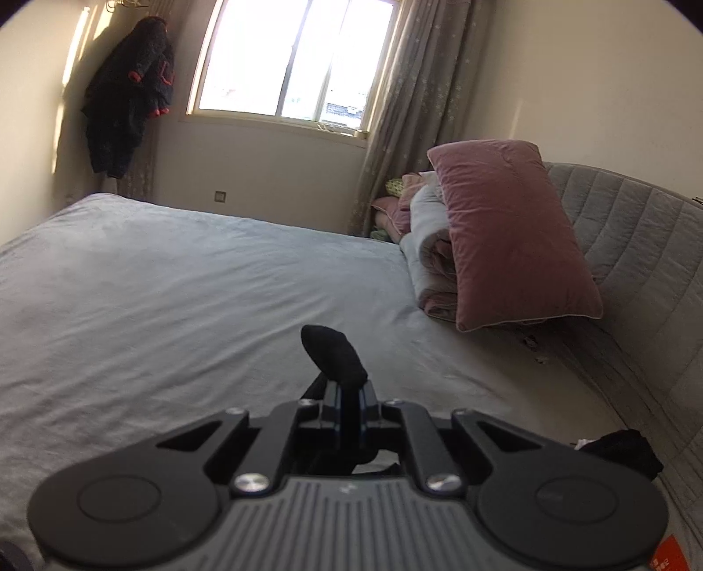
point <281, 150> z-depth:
2.167 metres
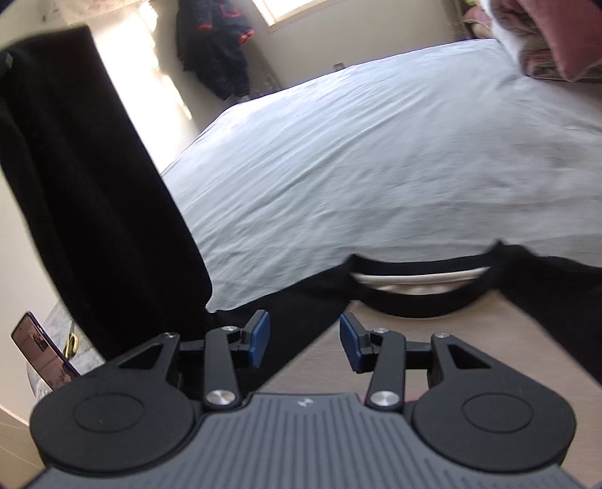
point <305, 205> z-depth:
0.420 metres
